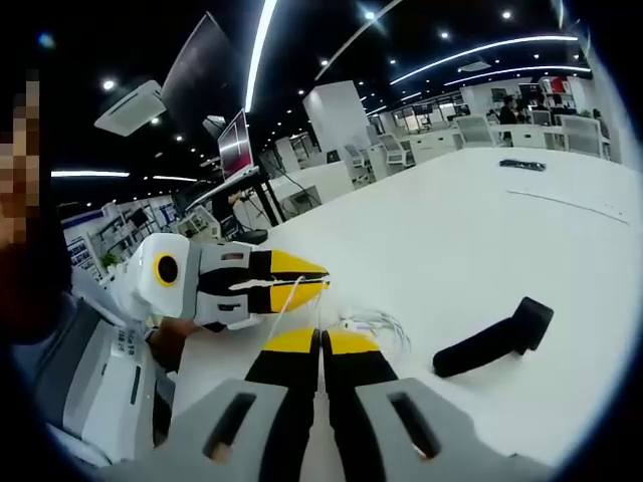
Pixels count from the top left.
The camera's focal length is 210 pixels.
In this photo, of the spot at (285, 67) and the spot at (347, 97), the one closer to the camera is the spot at (285, 67).
Of the spot at (244, 234) and the spot at (165, 196), the more distant from the viewpoint is the spot at (165, 196).
Checking the spot at (376, 218) against the spot at (177, 388), the farther from the camera turns out to be the spot at (376, 218).
From where the picture was taken, the spot at (288, 272) is about 17.1 centimetres away.
distance from the spot at (165, 196) to the spot at (177, 388) is roughly 728.5 centimetres
Measured in 3D, the distance from the spot at (376, 218) to the spot at (285, 67) is 431.5 centimetres.
